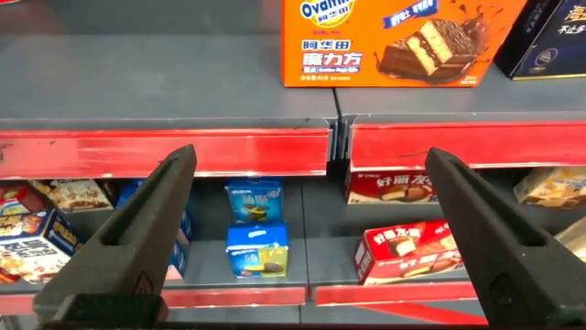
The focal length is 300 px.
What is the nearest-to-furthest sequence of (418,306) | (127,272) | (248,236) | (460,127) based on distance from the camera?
(127,272) < (460,127) < (248,236) < (418,306)

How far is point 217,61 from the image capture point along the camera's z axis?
29.4 cm

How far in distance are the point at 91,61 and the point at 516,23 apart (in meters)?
0.394

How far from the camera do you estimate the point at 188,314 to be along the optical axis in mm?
585

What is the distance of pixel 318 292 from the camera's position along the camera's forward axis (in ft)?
1.836

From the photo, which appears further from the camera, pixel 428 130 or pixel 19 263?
pixel 19 263

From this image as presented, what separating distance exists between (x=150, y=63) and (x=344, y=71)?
7.30 inches

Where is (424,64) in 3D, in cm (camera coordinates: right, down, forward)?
(11.2, -8.2, 25.1)

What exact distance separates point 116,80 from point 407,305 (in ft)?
2.071

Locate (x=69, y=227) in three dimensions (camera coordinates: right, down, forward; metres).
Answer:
(-0.375, 0.110, 0.510)

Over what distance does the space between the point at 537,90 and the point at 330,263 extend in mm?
430

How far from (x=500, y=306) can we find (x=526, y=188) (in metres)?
0.714

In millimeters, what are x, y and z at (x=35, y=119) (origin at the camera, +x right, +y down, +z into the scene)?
(-203, -34, 241)

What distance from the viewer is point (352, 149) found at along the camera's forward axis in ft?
0.827

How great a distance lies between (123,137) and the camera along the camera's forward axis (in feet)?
0.785

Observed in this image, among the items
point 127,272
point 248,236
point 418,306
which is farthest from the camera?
point 418,306

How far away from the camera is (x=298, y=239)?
60.8 cm

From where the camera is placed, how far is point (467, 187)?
0.097m

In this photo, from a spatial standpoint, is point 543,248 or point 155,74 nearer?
point 543,248

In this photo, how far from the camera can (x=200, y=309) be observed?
1.888 feet

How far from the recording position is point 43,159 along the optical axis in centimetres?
24.6

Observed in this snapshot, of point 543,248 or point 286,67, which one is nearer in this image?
point 543,248

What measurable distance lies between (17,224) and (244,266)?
356 millimetres
